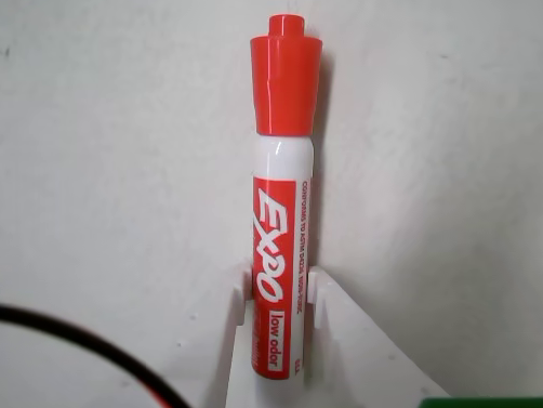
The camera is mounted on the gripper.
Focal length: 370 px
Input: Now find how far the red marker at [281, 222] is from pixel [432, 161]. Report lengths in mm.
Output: 55 mm.
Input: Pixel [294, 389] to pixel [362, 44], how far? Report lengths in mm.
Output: 129 mm.
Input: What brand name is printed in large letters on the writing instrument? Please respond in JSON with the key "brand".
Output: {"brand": "EXPO"}
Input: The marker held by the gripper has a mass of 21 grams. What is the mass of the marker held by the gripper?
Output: The marker has a mass of 21 grams.
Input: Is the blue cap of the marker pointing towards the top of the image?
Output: Yes, but the cap is red.
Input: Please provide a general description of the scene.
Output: A capped marker is positioned between the white fingers of a gripper, against a pale, plain surface. A dark, curved cable-like object enters from the lower left, and part of a green object is visible in the lower right corner.
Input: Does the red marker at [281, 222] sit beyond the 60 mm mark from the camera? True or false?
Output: True.
